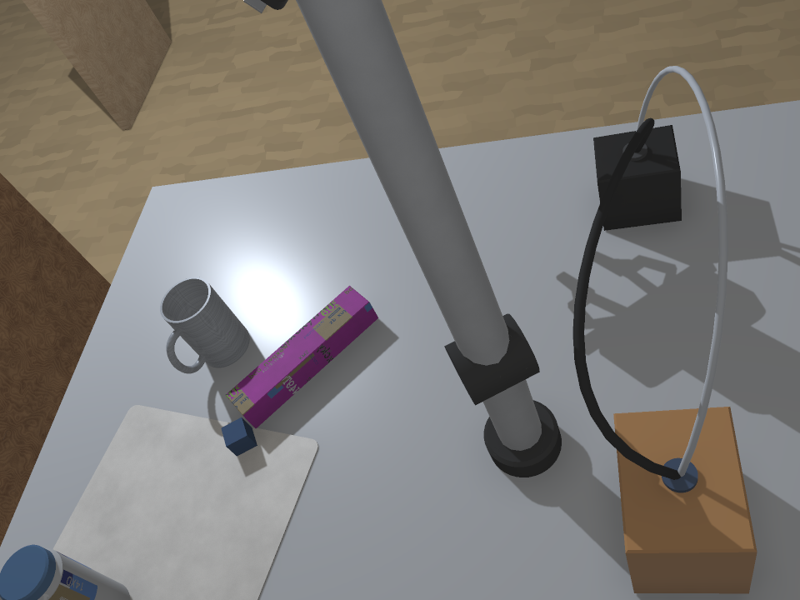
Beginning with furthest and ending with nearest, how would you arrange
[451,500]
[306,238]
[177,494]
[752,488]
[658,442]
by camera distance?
1. [306,238]
2. [177,494]
3. [451,500]
4. [752,488]
5. [658,442]

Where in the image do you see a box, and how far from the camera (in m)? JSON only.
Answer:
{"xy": [302, 357], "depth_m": 0.940}

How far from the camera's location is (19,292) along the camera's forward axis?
4.491 ft

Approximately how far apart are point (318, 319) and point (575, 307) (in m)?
0.445

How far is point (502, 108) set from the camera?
211.6 centimetres

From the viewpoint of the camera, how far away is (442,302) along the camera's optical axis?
613mm

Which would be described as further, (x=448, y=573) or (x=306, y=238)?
(x=306, y=238)

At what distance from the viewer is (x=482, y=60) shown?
2.266m

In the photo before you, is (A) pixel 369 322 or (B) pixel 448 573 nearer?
(B) pixel 448 573

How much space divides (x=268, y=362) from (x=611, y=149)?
19.31 inches

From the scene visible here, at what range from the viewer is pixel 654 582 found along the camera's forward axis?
676 millimetres

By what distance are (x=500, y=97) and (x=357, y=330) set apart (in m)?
1.360

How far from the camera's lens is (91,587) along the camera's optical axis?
2.607 feet

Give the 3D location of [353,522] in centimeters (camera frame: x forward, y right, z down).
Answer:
(83.6, -5.1, 24.3)

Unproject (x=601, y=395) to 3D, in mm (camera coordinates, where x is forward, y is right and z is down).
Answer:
(835, 220, 104)

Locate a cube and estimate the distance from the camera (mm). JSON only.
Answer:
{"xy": [238, 437], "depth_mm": 910}

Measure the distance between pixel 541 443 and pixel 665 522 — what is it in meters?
0.181

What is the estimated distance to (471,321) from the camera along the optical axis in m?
0.620

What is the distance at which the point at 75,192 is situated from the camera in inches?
98.46
